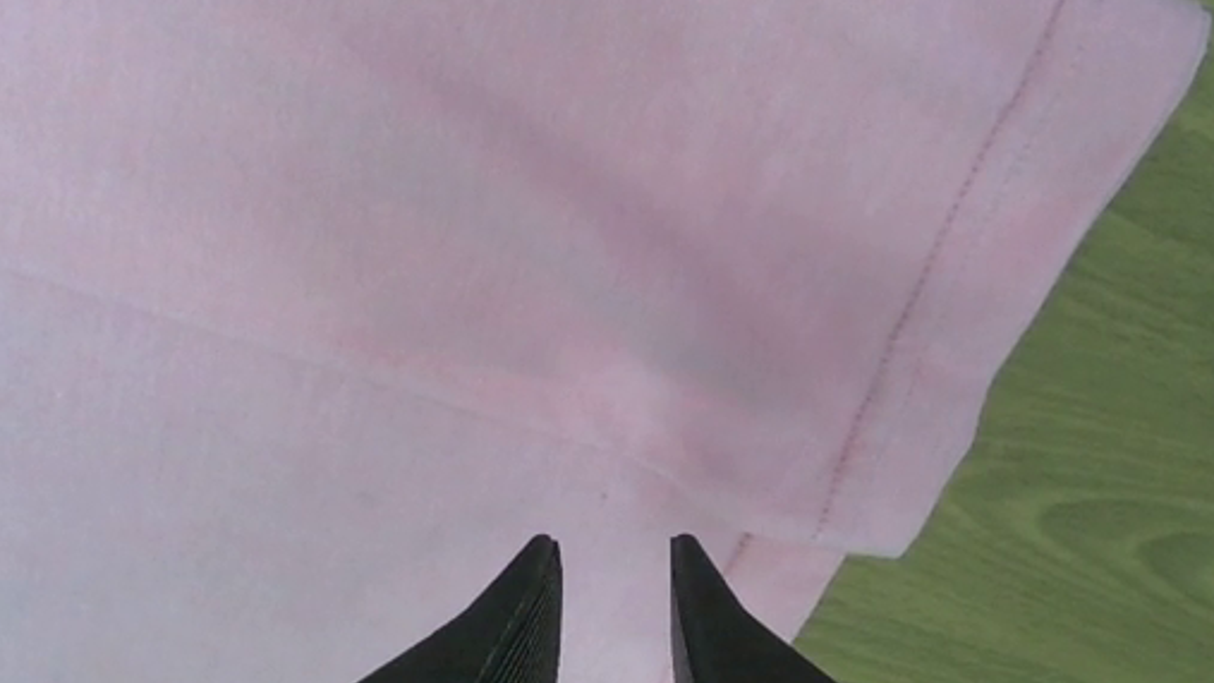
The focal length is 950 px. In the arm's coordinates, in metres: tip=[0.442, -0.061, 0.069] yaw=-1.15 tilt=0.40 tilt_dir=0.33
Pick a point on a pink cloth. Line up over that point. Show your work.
Pink cloth: pixel (372, 216)
Spot straight below the gripper: (612, 427)
Offset right in the picture: about -0.041 m
Offset up in the picture: about 0.043 m
Picture right, in the arm's axes = (cos(yaw), sin(yaw)) = (cos(-1.15), sin(-1.15)) = (0.408, -0.913)
Picture up, in the arm's axes = (-sin(yaw), cos(yaw)) = (0.913, 0.408)
Move = offset right * picture right + offset up * picture up = -0.041 * (0.408, -0.913) + 0.043 * (0.913, 0.408) = (0.023, 0.055) m
Goal = tip + move = (0.442, -0.061) + (0.023, 0.055) = (0.465, -0.006) m
Length of the move = sqrt(0.023^2 + 0.055^2) = 0.060 m
Lined up before moving (within 0.02 m)? 0.060 >= 0.02, so no
